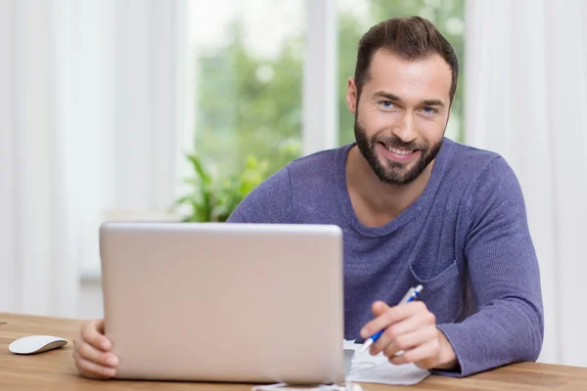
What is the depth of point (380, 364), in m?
2.574
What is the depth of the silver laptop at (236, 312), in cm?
229.1
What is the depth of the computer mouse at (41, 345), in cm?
298.3
